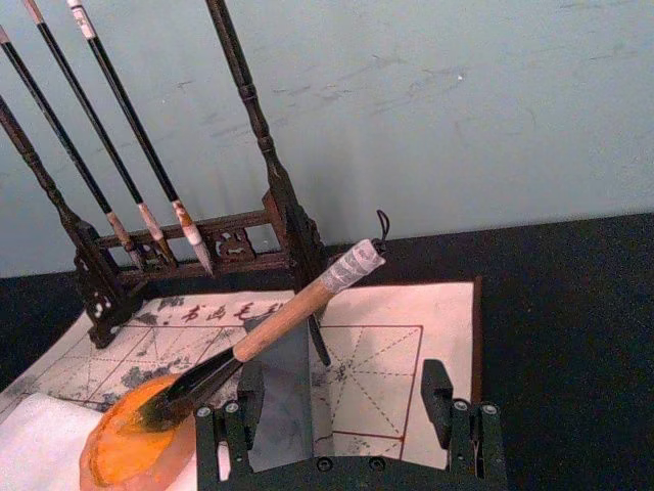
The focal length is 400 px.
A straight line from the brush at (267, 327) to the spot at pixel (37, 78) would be 0.479 meters long.
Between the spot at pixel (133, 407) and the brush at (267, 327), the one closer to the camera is the brush at (267, 327).
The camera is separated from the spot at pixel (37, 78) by 0.485 meters.
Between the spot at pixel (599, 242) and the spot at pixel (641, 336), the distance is 0.109 meters.
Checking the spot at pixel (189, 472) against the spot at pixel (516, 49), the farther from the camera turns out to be the spot at pixel (516, 49).
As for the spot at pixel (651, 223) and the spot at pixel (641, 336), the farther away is the spot at pixel (651, 223).
